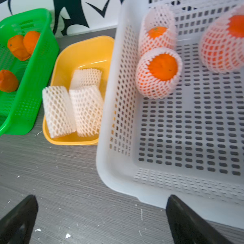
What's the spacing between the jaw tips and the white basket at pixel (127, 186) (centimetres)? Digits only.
8.3
